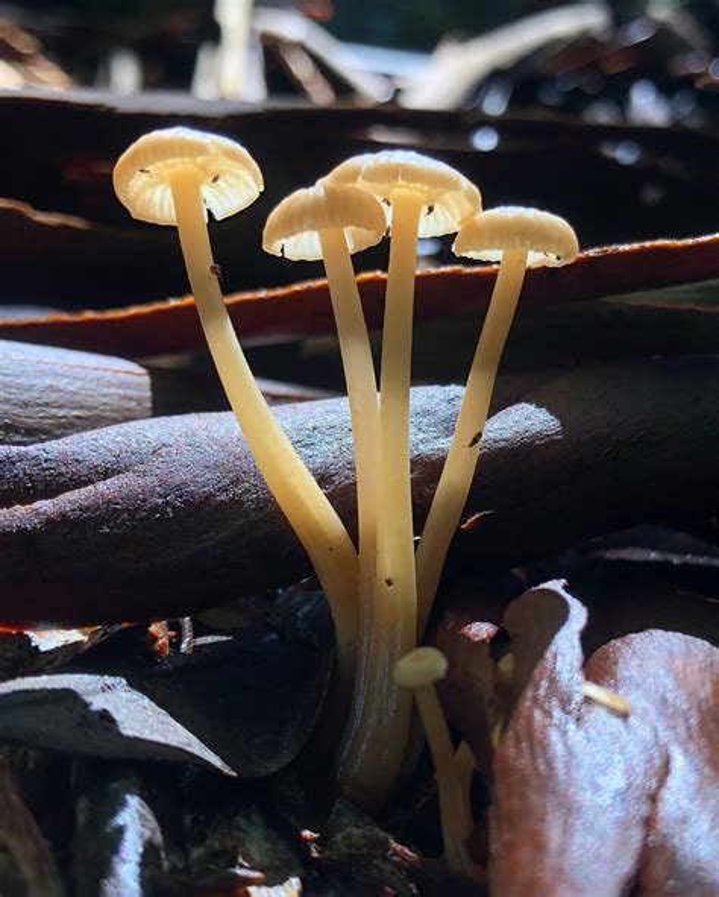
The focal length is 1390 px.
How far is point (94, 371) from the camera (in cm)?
16.5
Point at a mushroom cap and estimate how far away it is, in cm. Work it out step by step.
Location: (414, 178)
Edges: (342, 163), (480, 210)
Span in pixels = sqrt((480 - 342)**2 + (210 - 163)**2) = 146 px
True span ~ 1.4 cm
Depth = focal length * true span / span in pixels = 1390 * 1.4 / 146 = 13.3 cm
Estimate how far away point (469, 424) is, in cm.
14.3
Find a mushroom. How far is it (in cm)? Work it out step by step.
Location: (393, 615)
Edges: (375, 802), (411, 155)
Span in pixels = sqrt((411 - 375)**2 + (802 - 155)**2) = 648 px
True span ~ 6.5 cm
Depth = focal length * true span / span in pixels = 1390 * 6.5 / 648 = 13.9 cm
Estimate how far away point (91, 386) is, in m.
0.164
